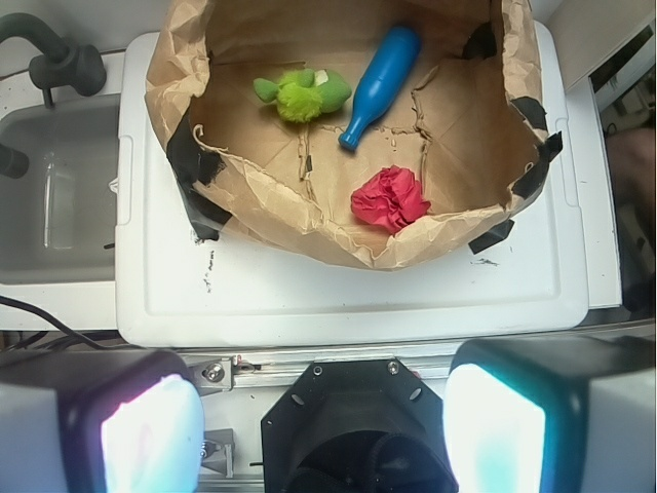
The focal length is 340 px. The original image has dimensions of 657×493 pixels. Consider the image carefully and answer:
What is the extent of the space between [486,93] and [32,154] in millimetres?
442

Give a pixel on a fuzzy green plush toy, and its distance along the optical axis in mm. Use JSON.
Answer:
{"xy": [300, 95], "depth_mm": 266}

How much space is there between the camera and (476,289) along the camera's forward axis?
0.29 meters

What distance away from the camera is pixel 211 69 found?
309mm

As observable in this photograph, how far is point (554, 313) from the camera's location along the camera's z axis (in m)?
0.29

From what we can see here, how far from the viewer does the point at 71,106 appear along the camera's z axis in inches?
12.69

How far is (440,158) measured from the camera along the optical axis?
29.6cm

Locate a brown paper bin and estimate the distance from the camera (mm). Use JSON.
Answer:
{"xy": [299, 211], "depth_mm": 169}

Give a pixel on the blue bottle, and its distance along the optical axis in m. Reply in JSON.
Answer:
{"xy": [379, 72], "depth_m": 0.283}

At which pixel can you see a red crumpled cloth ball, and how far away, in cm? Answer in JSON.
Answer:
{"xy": [389, 198], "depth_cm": 26.3}

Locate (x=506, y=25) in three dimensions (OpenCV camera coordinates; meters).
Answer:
(0.114, -0.132, 0.184)

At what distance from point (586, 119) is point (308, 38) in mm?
278

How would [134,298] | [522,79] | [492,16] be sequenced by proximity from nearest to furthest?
[522,79]
[492,16]
[134,298]

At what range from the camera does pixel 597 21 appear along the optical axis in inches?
9.43

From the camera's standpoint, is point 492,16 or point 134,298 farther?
point 134,298

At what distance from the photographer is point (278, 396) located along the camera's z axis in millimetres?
288

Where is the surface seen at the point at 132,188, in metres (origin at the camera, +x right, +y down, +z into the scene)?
(-0.163, -0.057, 0.303)

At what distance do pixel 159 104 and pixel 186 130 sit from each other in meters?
0.03

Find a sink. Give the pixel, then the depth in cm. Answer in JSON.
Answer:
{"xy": [51, 196], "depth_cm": 32.1}

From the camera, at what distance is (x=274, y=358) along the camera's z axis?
287 mm

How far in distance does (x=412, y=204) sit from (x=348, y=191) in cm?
6.5

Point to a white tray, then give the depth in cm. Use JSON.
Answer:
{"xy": [339, 298], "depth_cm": 29.2}

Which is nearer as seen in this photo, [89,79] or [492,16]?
[492,16]
